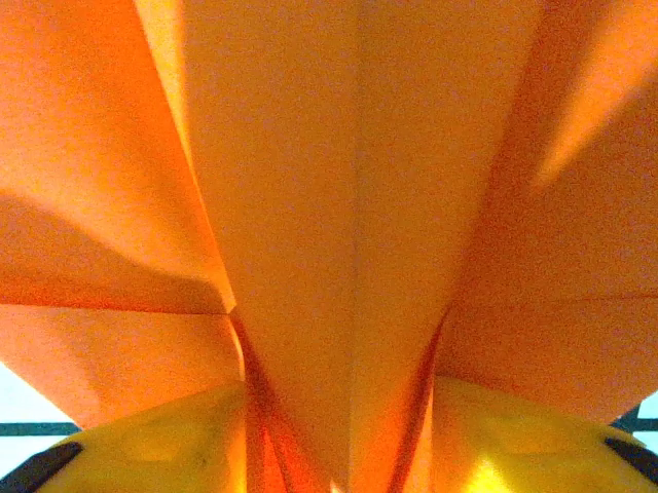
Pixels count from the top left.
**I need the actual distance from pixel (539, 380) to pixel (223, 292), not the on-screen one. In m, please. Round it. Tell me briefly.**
~0.07 m

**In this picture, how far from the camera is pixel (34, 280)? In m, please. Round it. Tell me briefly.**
Around 0.08 m.

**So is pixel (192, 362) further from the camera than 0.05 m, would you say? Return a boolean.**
True

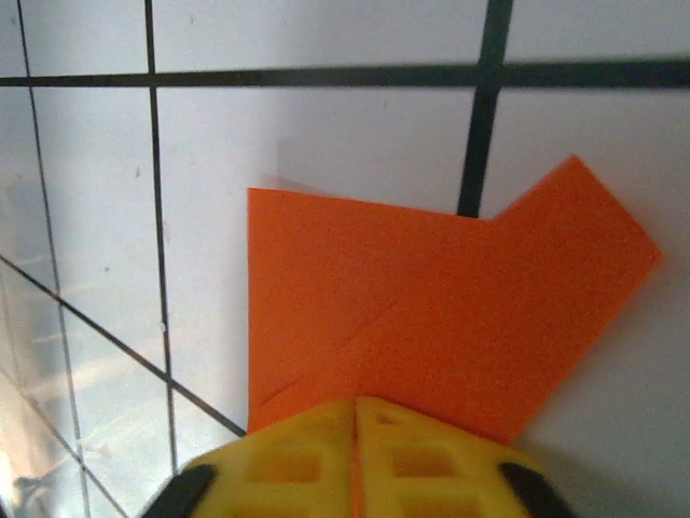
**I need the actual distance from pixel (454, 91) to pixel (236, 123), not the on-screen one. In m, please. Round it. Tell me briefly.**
~0.06 m

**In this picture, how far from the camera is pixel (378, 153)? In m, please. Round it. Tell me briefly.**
Around 0.08 m.

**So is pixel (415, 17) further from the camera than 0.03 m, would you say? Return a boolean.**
True

